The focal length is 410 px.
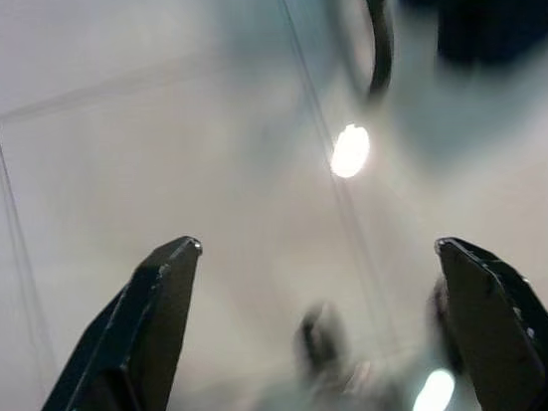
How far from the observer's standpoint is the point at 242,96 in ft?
2.267

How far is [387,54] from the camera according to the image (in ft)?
2.128

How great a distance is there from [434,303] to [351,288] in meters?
0.132

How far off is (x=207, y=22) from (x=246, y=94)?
0.536 feet

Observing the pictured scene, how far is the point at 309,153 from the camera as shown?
2.146ft

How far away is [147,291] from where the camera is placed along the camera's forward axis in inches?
3.21

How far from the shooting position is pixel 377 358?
61.7cm

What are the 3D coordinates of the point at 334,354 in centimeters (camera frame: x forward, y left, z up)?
(61.8, -9.3, -22.8)

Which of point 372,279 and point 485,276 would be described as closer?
point 485,276

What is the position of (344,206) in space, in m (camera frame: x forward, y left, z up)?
(0.642, -0.113, -0.001)

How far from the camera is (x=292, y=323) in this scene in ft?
2.046

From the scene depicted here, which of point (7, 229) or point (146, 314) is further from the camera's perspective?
point (7, 229)

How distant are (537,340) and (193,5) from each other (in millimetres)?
800

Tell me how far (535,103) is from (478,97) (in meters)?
0.125

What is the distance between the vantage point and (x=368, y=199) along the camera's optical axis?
2.114ft

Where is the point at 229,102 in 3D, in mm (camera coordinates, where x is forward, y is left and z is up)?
(695, 76, 177)

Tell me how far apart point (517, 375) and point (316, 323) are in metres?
0.570

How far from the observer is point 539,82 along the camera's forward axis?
0.736 metres

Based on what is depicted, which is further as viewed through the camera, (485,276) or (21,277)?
(21,277)

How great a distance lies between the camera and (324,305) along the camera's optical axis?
0.625 metres
